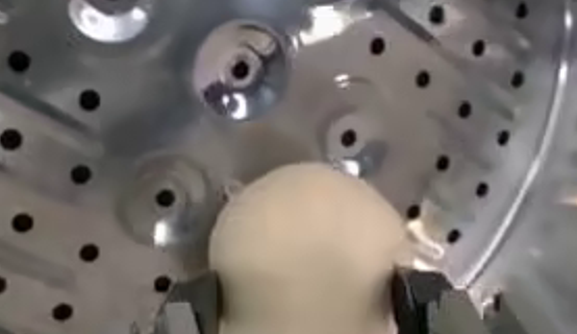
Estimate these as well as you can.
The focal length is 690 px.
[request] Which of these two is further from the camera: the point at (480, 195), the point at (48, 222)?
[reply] The point at (480, 195) is the farther one.
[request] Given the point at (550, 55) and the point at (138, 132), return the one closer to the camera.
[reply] I'd say the point at (138, 132).
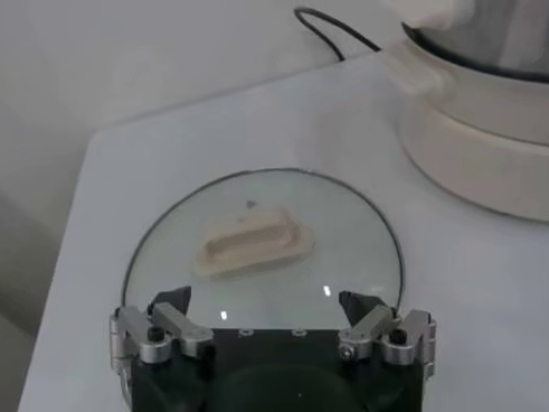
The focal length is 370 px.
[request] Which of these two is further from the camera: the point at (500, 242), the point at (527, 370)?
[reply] The point at (500, 242) is the farther one.
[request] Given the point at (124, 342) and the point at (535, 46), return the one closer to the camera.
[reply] I'd say the point at (124, 342).
